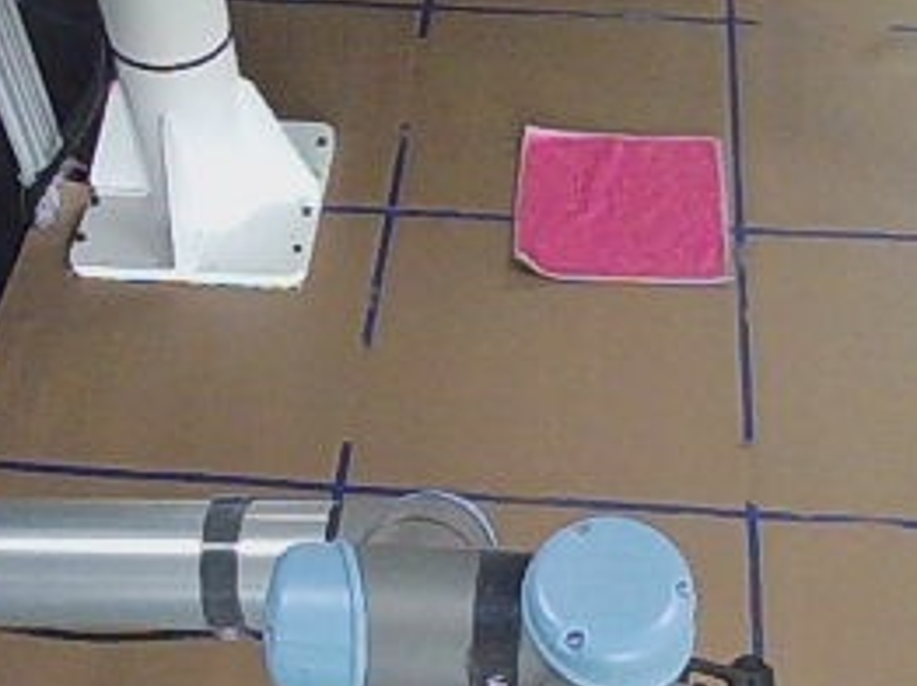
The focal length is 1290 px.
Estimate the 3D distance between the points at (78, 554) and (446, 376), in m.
0.674
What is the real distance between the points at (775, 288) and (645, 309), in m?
0.147
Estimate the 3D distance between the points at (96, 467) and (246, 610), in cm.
62.0
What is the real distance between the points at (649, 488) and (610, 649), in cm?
72.5
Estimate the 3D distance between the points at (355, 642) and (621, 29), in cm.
133.2
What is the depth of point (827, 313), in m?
1.391
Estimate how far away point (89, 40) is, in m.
1.292
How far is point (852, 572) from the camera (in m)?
1.199
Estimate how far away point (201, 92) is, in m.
1.303
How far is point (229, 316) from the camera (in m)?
1.386
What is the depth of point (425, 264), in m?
1.426
